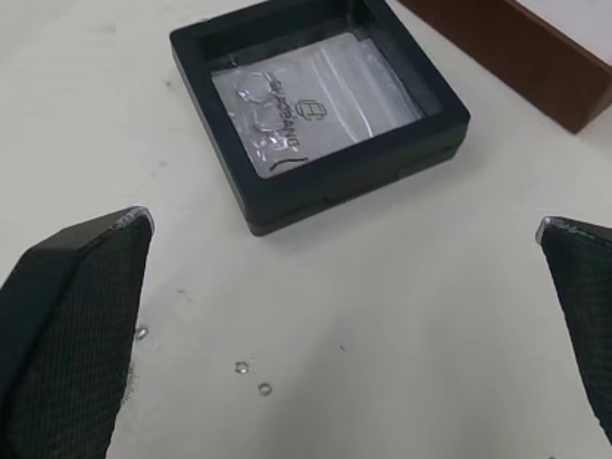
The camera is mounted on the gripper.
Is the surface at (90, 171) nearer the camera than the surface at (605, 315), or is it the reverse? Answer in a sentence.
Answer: The surface at (90, 171) and the surface at (605, 315) differ in depth, and the closer of them is the surface at (605, 315).
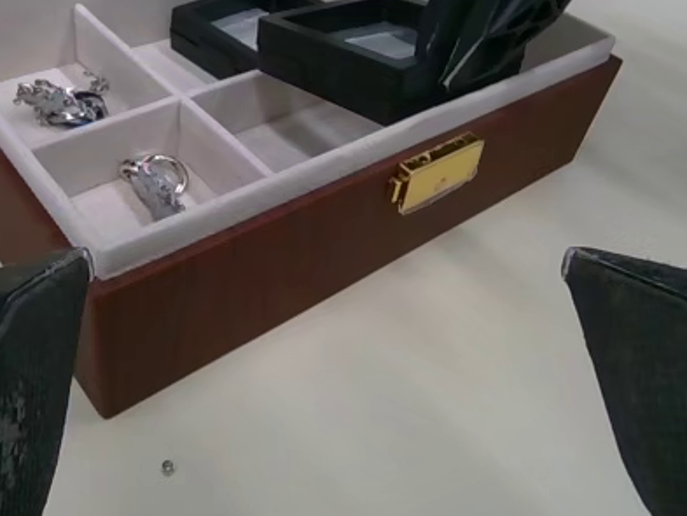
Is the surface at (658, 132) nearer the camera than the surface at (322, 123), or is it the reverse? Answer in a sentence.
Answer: The surface at (658, 132) and the surface at (322, 123) differ in depth, and the closer of them is the surface at (322, 123).
